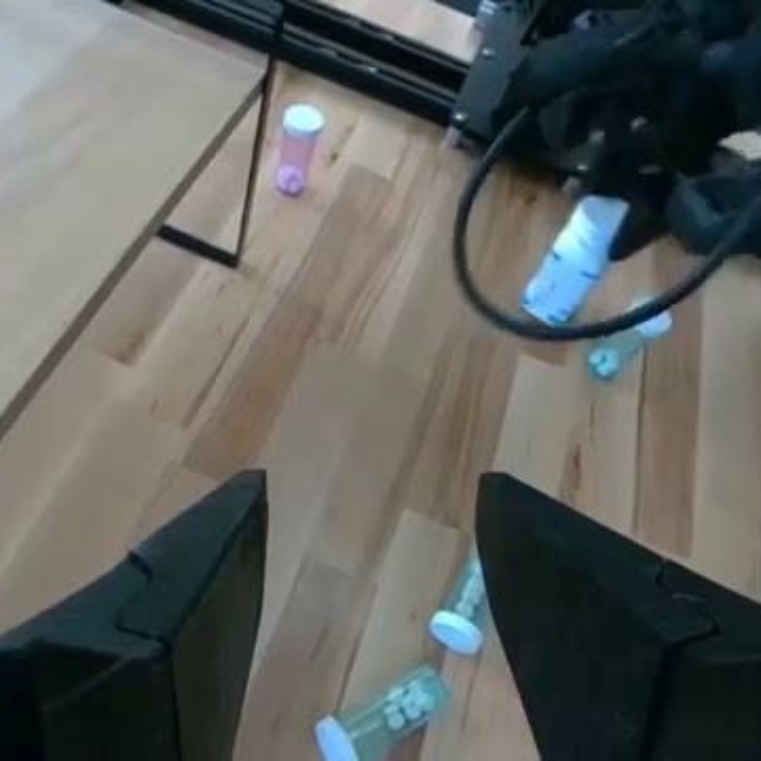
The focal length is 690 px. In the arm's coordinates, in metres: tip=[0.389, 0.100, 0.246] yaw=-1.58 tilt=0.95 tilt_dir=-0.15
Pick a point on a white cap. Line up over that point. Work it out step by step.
White cap: at (455, 630)
Where the gripper would land: (244, 723)
Error right in the picture ≈ 0.102 m
Error up in the picture ≈ 0.043 m
Picture right, in the arm's axes = (cos(yaw), sin(yaw)) = (cos(-1.58), sin(-1.58)) = (-0.009, -1.000)
Picture up, in the arm's axes = (-sin(yaw), cos(yaw)) = (1.000, -0.009)
Move = error right * picture right + error up * picture up = 0.102 * (-0.009, -1.000) + 0.043 * (1.000, -0.009) = (0.042, -0.102) m
New position = tip + move = (0.389, 0.100) + (0.042, -0.102) = (0.431, -0.002) m
Distance to move = sqrt(0.042^2 + (-0.102)^2) = 0.110 m
Already lined up (within 0.02 m)? 0.110 >= 0.02, so no
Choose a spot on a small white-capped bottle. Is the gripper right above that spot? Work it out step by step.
Small white-capped bottle: at (573, 265)
Where the gripper would land: (244, 723)
Error right in the picture ≈ 0.185 m
Error up in the picture ≈ 0.256 m
Picture right, in the arm's axes = (cos(yaw), sin(yaw)) = (cos(-1.58), sin(-1.58)) = (-0.009, -1.000)
Picture up, in the arm's axes = (-sin(yaw), cos(yaw)) = (1.000, -0.009)
Move = error right * picture right + error up * picture up = 0.185 * (-0.009, -1.000) + 0.256 * (1.000, -0.009) = (0.254, -0.187) m
New position = tip + move = (0.389, 0.100) + (0.254, -0.187) = (0.643, -0.087) m
Distance to move = sqrt(0.254^2 + (-0.187)^2) = 0.315 m
Lined up (within 0.02 m)? 0.315 >= 0.02, so no
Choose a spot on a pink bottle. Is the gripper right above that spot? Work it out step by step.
Pink bottle: at (305, 119)
Where the gripper would land: (244, 723)
Error right in the picture ≈ 0.013 m
Error up in the picture ≈ 0.360 m
Picture right, in the arm's axes = (cos(yaw), sin(yaw)) = (cos(-1.58), sin(-1.58)) = (-0.009, -1.000)
Picture up, in the arm's axes = (-sin(yaw), cos(yaw)) = (1.000, -0.009)
Move = error right * picture right + error up * picture up = 0.013 * (-0.009, -1.000) + 0.360 * (1.000, -0.009) = (0.360, -0.016) m
New position = tip + move = (0.389, 0.100) + (0.360, -0.016) = (0.749, 0.084) m
Distance to move = sqrt(0.360^2 + (-0.016)^2) = 0.360 m
Lined up (within 0.02 m)? 0.360 >= 0.02, so no
